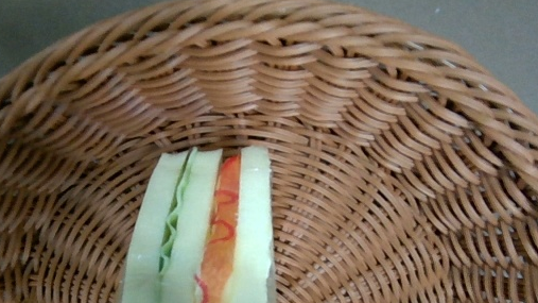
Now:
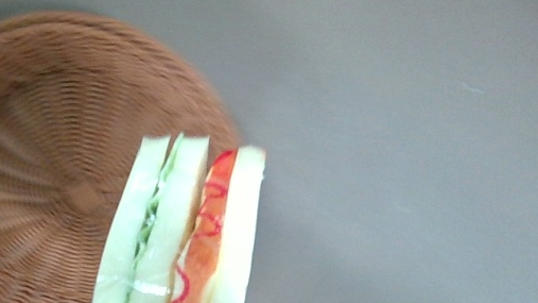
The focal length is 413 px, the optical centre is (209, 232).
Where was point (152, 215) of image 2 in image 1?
moved
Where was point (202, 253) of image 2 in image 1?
moved
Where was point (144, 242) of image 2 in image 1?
moved
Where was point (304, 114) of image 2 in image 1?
out of view
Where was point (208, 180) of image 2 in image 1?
moved
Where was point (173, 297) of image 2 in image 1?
moved
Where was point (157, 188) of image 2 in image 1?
moved
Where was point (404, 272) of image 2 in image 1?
out of view
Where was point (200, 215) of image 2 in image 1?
moved
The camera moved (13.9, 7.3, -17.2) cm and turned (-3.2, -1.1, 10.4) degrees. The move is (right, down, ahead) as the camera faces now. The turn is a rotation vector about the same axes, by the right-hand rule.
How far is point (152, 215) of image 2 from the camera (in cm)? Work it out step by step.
In image 1: it moved, so can't triangulate
Depth by eye ≈ 14.4 cm
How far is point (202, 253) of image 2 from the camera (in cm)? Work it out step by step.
In image 1: it moved, so can't triangulate
Depth by eye ≈ 13.5 cm
